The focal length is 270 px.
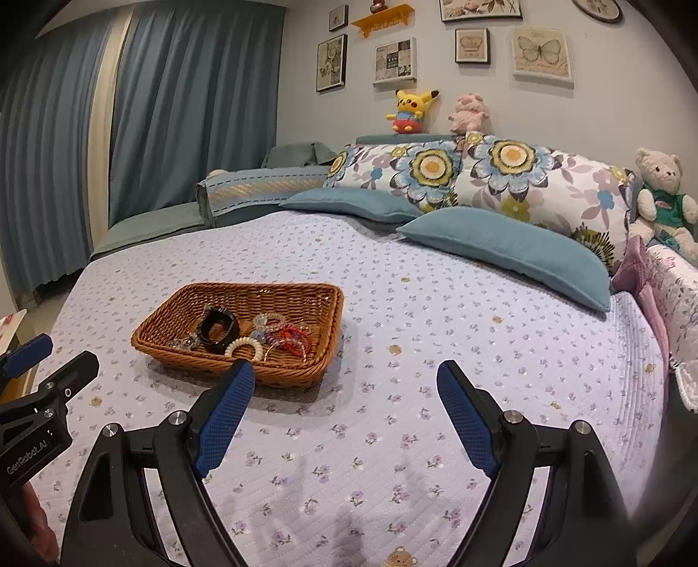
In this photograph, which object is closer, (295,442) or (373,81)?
(295,442)

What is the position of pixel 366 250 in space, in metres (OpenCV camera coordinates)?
(0.052, -0.114, 0.750)

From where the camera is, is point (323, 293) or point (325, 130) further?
point (325, 130)

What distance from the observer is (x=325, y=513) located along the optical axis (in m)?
0.17

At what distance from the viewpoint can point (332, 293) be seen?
15.90 inches

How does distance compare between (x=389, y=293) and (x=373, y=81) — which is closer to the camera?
(x=389, y=293)

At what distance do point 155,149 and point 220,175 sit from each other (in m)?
1.23

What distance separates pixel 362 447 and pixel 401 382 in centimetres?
10.5

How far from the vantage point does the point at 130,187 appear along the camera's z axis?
1507 millimetres

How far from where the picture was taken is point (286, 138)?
2.09 metres

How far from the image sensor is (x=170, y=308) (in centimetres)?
36.9

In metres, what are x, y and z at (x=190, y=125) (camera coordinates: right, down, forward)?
(-1.339, -1.405, 1.677)

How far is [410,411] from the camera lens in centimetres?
27.1

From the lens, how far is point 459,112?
3.043ft

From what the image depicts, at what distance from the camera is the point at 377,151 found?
3.662 ft

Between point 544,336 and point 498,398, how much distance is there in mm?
210

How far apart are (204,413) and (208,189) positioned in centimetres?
123.2

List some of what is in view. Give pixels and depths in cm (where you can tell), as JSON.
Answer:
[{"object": "black watch", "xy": [216, 330], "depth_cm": 38.1}, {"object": "brown wicker basket", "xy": [323, 322]}, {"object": "cream coil hair tie", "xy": [245, 346]}]
